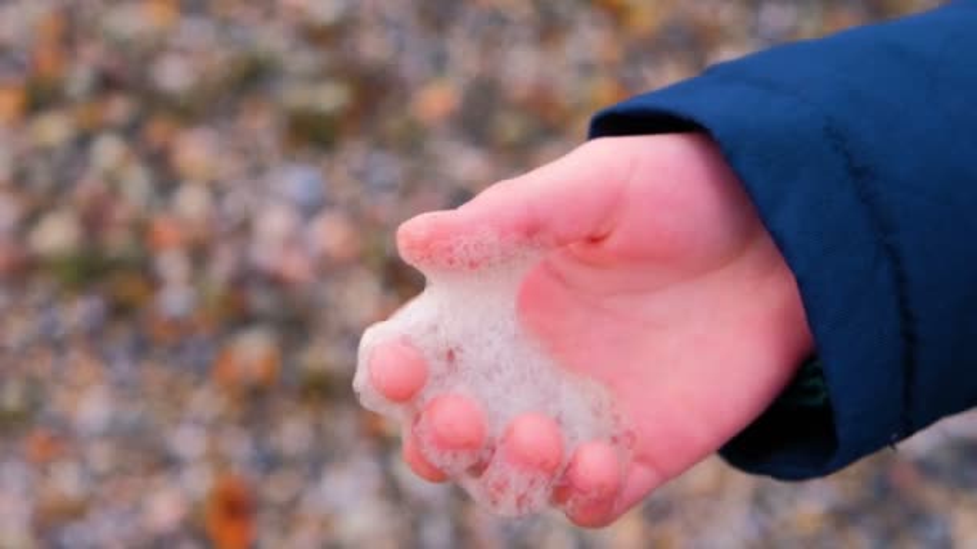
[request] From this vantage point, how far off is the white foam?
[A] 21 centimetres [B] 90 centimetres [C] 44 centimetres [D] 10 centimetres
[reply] C
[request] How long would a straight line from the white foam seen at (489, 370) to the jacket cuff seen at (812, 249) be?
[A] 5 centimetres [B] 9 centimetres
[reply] B
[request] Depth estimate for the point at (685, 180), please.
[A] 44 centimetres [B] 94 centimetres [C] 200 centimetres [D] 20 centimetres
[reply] A
